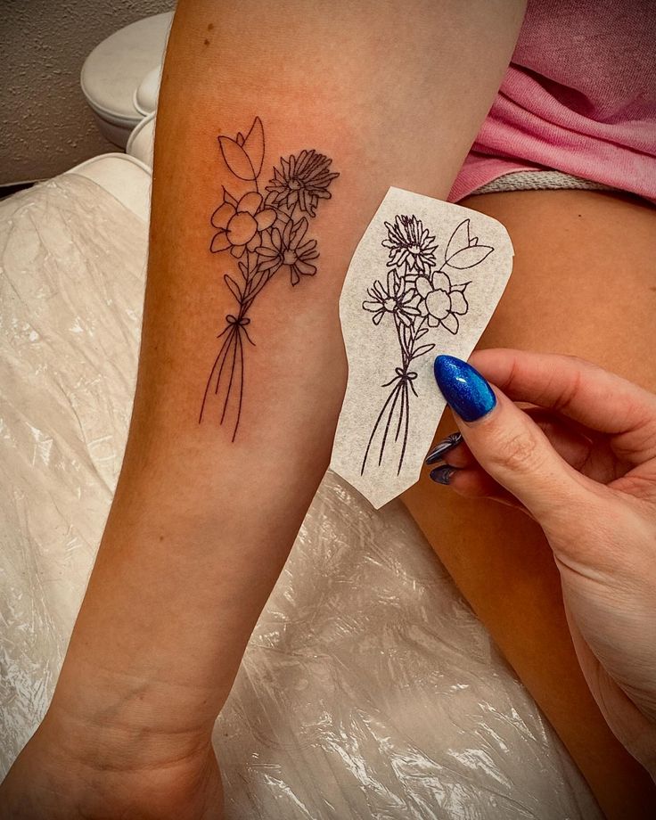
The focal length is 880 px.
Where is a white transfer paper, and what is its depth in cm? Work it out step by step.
Position in the image: (408, 327)
Edge pixels: (363, 493), (446, 204)
Span in the image = sqrt((446 - 363)^2 + (493 - 204)^2) = 301 px
Actual span: about 9.0 cm
Distance = focal length * actual span / span in the image = 880 * 9.0 / 301 = 26.3 cm
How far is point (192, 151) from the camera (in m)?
0.281
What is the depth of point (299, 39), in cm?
27.1
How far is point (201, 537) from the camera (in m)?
0.296
